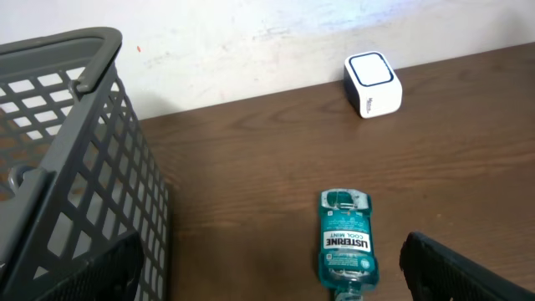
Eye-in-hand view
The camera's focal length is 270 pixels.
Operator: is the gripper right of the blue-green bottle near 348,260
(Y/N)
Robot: N.
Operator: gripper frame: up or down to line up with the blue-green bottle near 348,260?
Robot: Down.
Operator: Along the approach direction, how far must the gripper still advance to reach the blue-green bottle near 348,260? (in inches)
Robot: 6.4 inches.
